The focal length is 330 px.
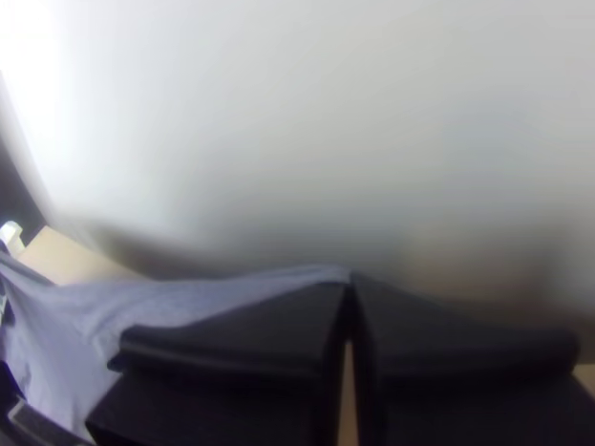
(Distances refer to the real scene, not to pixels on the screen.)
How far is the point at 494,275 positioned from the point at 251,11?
36.6 cm

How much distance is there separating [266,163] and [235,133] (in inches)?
1.89

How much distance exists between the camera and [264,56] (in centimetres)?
26.6

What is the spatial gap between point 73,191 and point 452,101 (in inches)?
32.88

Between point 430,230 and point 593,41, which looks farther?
point 430,230

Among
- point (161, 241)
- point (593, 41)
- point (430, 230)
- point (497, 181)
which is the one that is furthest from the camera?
point (161, 241)

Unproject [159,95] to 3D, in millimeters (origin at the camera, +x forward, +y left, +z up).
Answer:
(352, 174, 149)

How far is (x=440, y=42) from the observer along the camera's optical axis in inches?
7.72

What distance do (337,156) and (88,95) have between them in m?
0.426

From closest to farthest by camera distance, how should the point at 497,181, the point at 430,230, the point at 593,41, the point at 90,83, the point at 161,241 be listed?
the point at 593,41 < the point at 497,181 < the point at 430,230 < the point at 90,83 < the point at 161,241

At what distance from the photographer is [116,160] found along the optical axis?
1.619 feet

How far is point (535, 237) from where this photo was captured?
26.4 cm

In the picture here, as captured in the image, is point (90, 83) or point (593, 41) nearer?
point (593, 41)

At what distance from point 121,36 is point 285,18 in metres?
0.237

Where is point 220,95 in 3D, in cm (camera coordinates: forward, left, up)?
(31.4, 8.3, 12.9)

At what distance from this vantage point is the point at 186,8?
0.261 meters

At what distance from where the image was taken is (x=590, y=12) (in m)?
0.121

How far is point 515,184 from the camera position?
241mm

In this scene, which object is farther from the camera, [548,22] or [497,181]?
[497,181]

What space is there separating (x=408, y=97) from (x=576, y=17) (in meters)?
0.154

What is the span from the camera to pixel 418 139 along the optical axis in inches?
10.15

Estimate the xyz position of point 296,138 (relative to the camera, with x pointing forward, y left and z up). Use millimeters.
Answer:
(311, 2, 81)

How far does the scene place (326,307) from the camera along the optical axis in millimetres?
69
